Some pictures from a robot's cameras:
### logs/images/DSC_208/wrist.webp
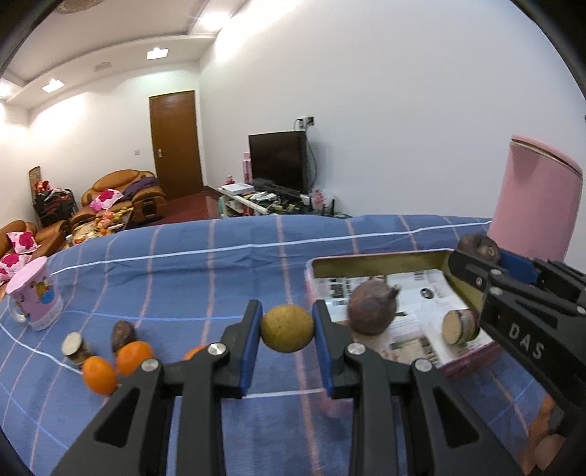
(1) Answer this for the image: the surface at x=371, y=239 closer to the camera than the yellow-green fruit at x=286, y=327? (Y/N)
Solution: N
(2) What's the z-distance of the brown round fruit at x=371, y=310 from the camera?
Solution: 173 millimeters
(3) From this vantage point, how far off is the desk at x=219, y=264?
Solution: 264 millimeters
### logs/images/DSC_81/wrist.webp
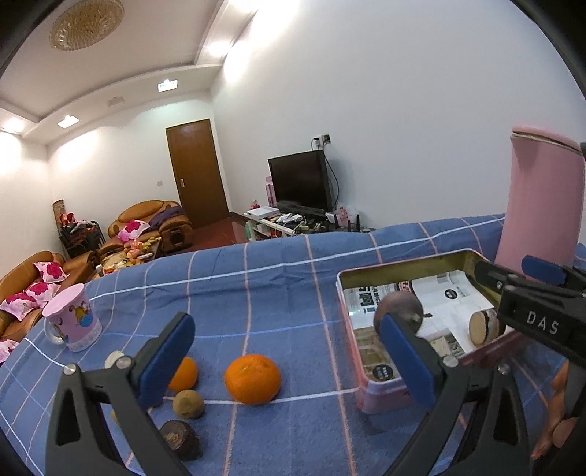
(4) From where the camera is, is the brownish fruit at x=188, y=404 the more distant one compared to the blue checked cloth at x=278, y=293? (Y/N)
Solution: N
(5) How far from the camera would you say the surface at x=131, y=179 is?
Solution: 3260 millimeters
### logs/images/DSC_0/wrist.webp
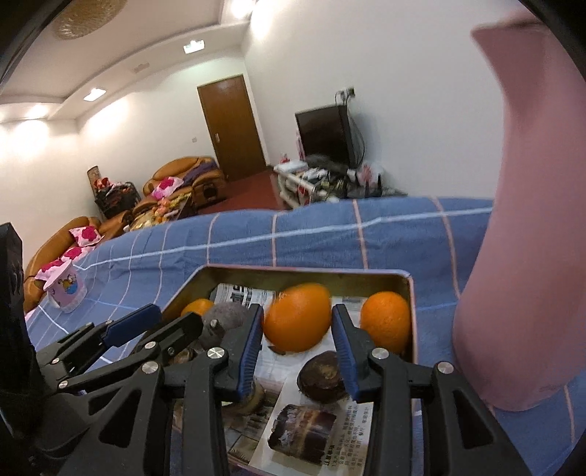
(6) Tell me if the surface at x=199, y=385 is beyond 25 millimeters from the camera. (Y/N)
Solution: Y
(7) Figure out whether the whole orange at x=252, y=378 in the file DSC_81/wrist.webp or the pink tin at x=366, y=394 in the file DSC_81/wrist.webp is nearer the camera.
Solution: the pink tin
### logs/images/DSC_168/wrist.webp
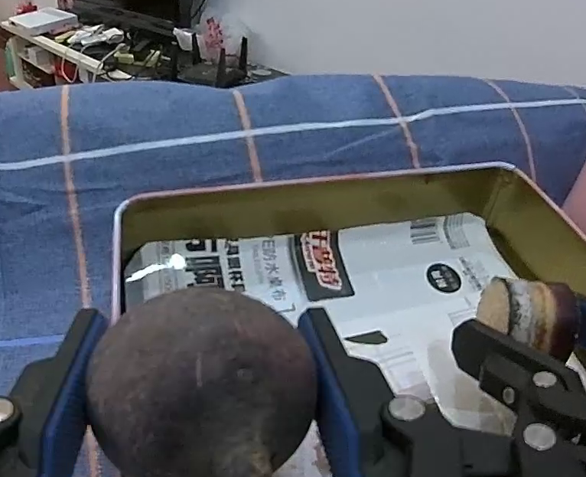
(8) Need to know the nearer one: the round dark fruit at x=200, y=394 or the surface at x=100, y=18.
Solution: the round dark fruit at x=200, y=394
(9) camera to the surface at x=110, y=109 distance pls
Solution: 216 millimeters
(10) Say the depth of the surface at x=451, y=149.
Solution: 257 millimeters
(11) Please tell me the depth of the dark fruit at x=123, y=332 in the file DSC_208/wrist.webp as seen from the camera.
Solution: 168 millimeters
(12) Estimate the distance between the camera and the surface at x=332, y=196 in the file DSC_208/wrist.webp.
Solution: 1470 millimeters
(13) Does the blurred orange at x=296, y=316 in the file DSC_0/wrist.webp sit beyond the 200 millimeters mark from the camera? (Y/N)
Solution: N
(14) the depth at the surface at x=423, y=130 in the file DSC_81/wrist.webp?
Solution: 857 millimeters
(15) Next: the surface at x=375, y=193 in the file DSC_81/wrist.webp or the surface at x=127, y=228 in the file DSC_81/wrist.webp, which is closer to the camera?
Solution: the surface at x=375, y=193 in the file DSC_81/wrist.webp
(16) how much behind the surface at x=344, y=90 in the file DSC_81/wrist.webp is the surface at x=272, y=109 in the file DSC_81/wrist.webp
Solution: 797 millimeters
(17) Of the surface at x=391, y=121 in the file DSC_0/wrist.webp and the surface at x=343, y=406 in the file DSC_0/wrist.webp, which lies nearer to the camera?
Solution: the surface at x=343, y=406 in the file DSC_0/wrist.webp
